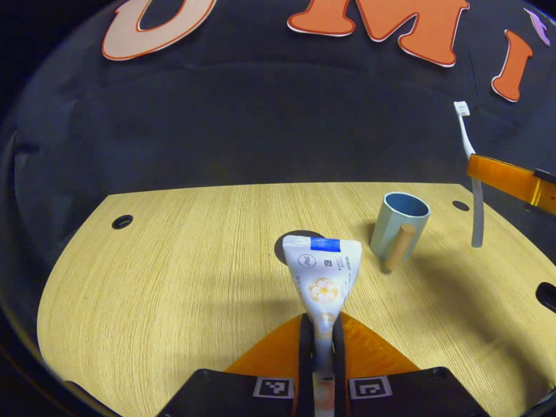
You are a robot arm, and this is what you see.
**If you measured straight from the wooden desktop @ <171, 291> to the point at <397, 163> with a ruler, what would you get?
[a] 1777 mm
[b] 975 mm
[c] 535 mm**
c

**Measured from the camera, is the point at <311, 101> farther than the point at <397, 163>?
[a] Yes
[b] No**
b

**Depth of the wooden desktop @ <171, 291> from the viewer?
[a] 281 mm
[b] 1084 mm
[c] 2127 mm
[d] 552 mm**
a

**How much distance separates the camera from the point at <158, 234>?
[a] 124 mm
[b] 215 mm
[c] 376 mm
[d] 71 mm**
c

**What depth would a depth sensor at the camera report for the point at <353, 357>?
[a] 72 mm
[b] 34 mm
[c] 153 mm**
a

**What is the distance between the camera and the point at <188, 254>?
[a] 186 mm
[b] 103 mm
[c] 338 mm
[d] 57 mm**
c

